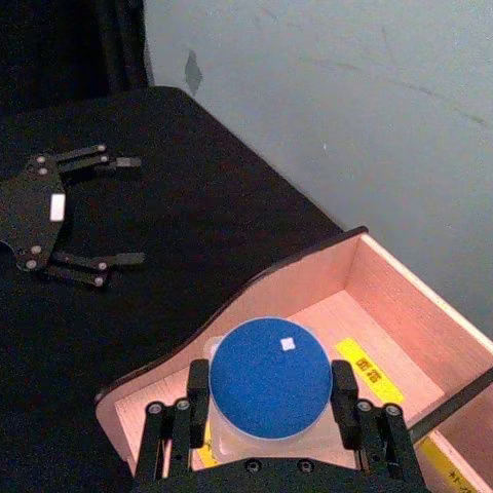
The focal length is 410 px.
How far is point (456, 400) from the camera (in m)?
0.186
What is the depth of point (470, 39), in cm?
27.5
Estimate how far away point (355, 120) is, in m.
0.396
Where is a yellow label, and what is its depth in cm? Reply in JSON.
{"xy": [368, 370], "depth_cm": 24.9}
